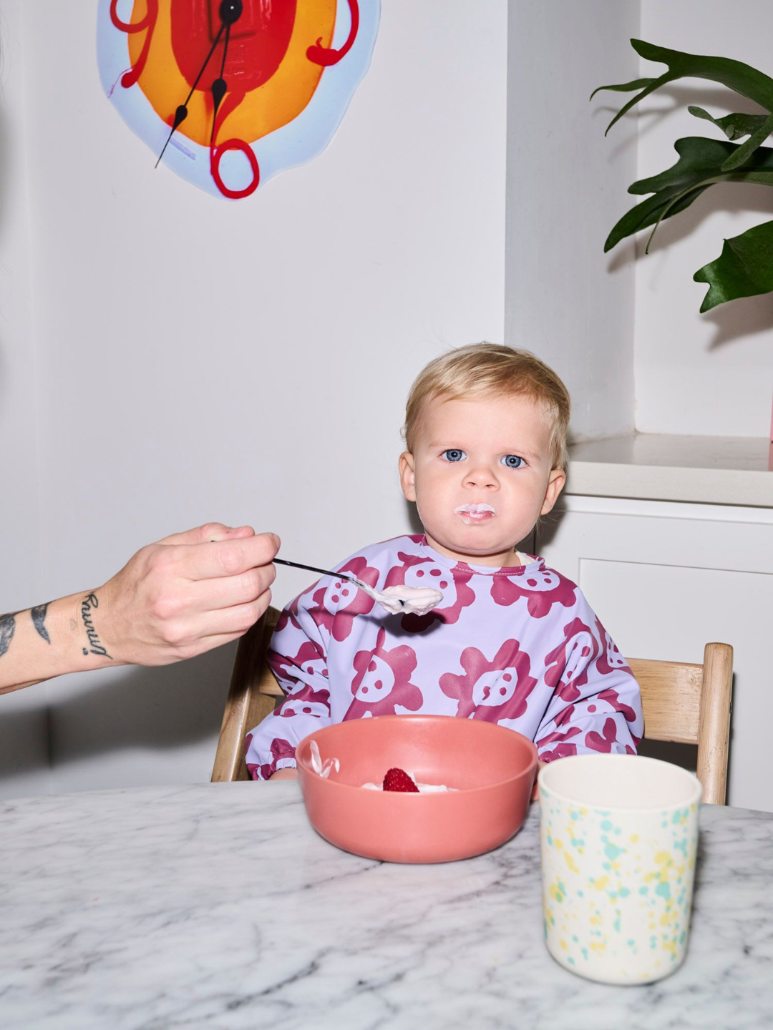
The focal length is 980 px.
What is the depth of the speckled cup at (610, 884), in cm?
50.8
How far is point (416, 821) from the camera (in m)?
0.638
